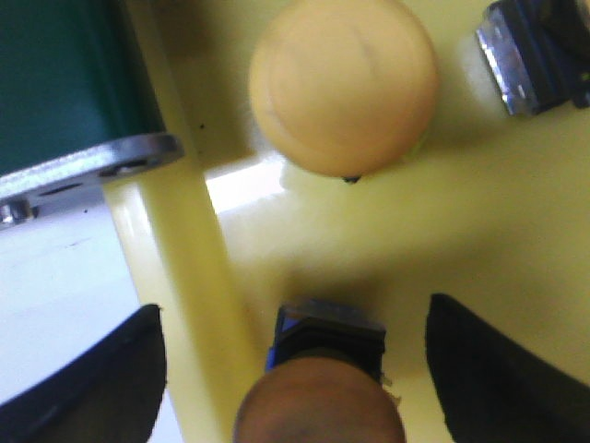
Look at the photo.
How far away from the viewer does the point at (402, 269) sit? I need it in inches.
6.7
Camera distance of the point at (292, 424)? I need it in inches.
3.8
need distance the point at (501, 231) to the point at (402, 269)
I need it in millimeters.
37
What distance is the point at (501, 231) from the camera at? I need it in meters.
0.165
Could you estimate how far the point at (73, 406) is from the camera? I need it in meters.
0.072
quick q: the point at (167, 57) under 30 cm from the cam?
Yes
